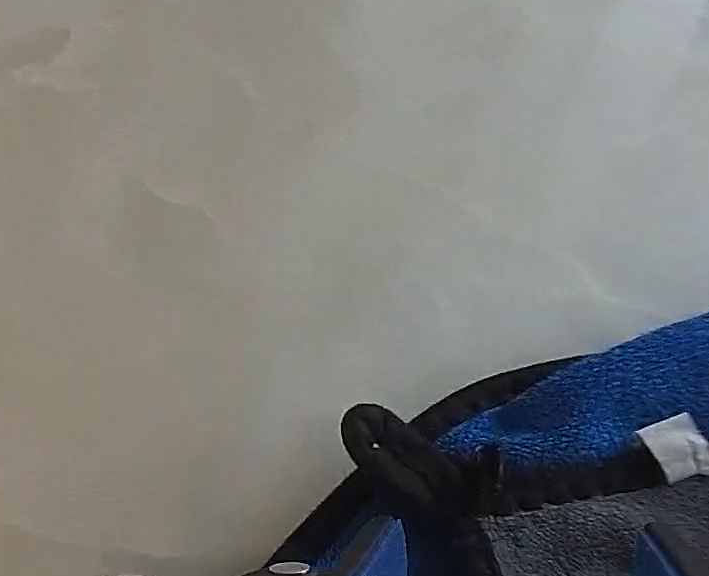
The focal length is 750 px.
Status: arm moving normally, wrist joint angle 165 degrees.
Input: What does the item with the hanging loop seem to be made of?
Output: Soft, fuzzy fabric
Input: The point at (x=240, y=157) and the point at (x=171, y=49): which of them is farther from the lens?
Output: point at (x=171, y=49)
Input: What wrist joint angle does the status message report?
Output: 165 degrees
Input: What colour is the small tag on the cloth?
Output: The small tag is white.
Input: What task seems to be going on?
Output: The gripper seems to be handling or reaching for a cloth, perhaps to fold or move it.
